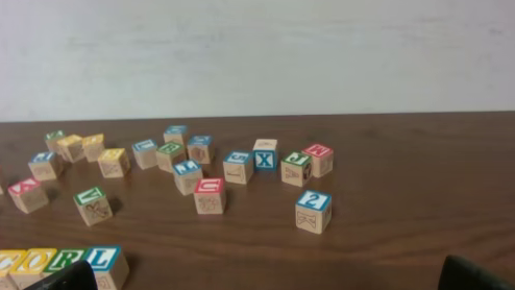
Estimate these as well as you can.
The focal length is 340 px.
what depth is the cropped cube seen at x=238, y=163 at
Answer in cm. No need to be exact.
approximately 42 centimetres
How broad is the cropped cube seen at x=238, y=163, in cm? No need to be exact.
approximately 4 centimetres
